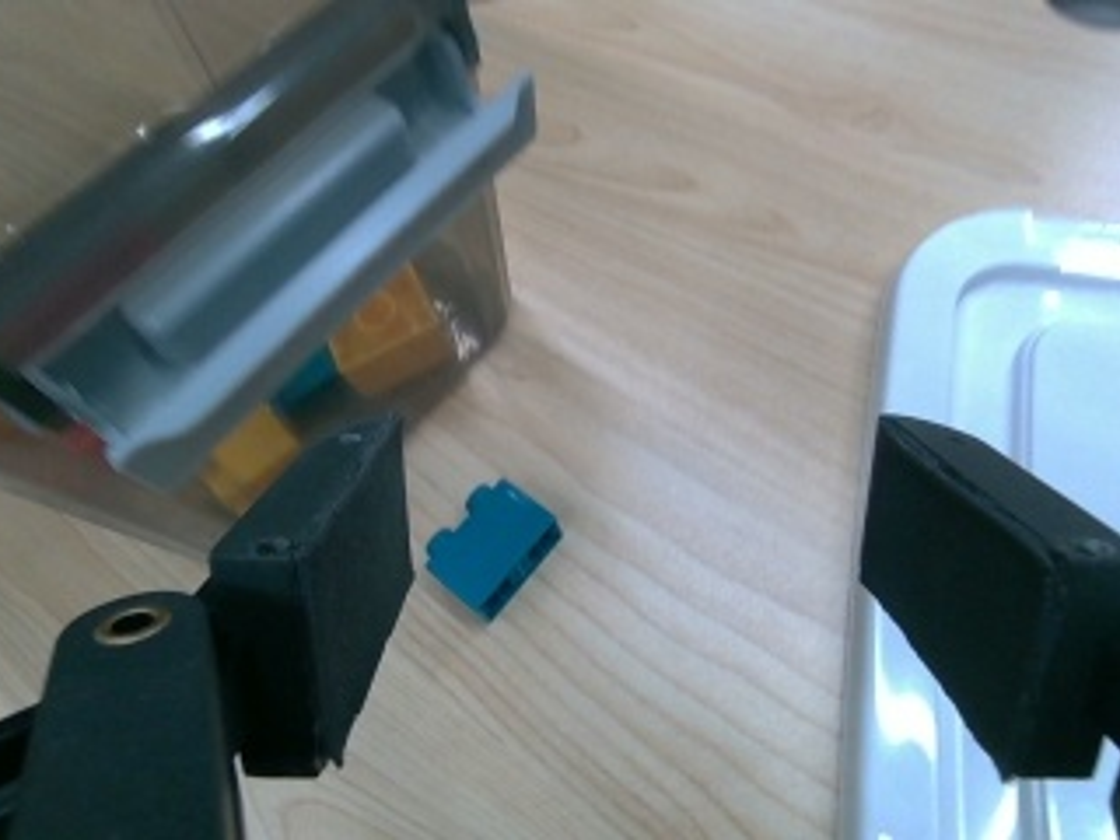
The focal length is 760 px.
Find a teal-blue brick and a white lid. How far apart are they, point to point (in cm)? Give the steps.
Teal-blue brick: pixel (495, 547), depth ≈ 19.5 cm
White lid: pixel (1100, 351), depth ≈ 20.9 cm
Offset across the image ≈ 17.4 cm
Depth offset = 20.9 − 19.5 = 1.4 cm
Straight-line distance = √(offset across the image² + depth offset²) = √(17.4² + 1.4²) = 17.5 cm
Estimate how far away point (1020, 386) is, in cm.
20.8
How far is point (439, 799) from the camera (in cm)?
18.4
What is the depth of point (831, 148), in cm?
26.5
